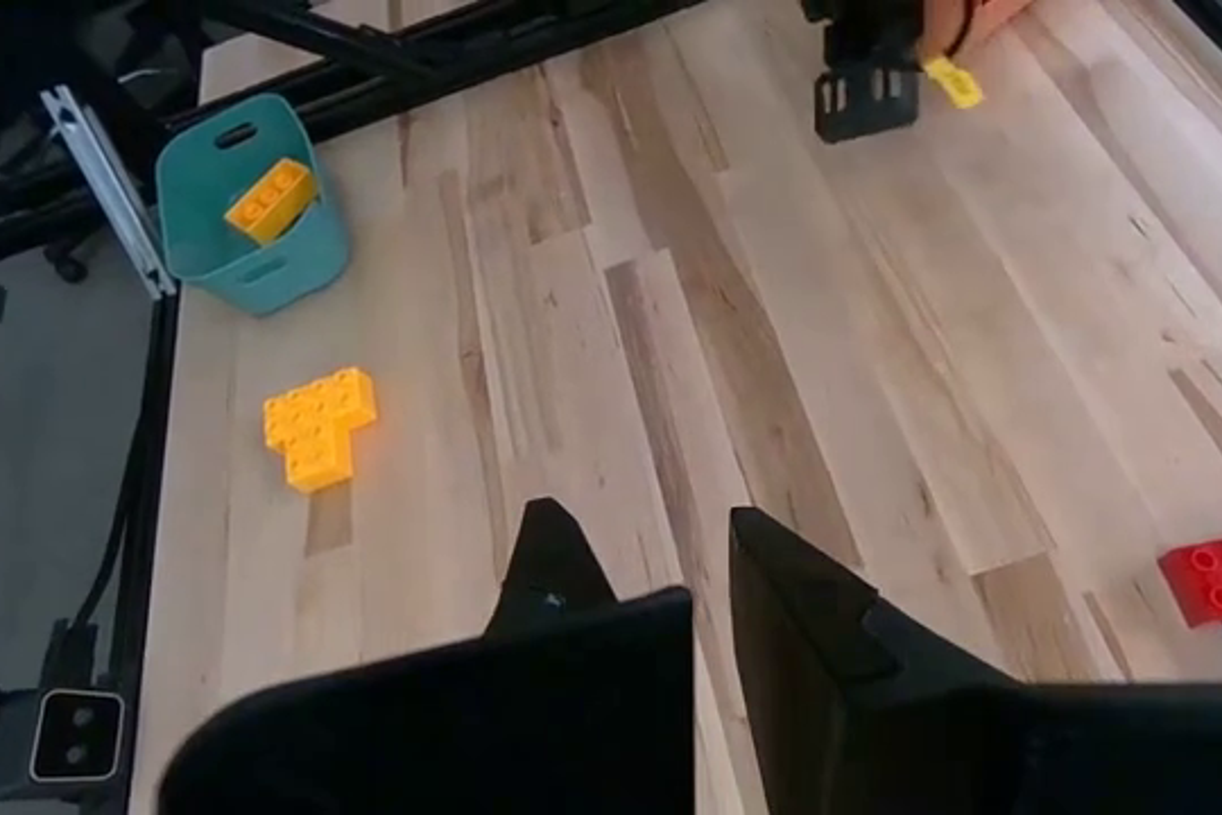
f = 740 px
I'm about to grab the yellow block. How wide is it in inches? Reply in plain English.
Edge to edge, the yellow block spans 2.5 inches.
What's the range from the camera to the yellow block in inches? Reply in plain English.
The estimated depth of the yellow block from the camera is 17.3 inches.
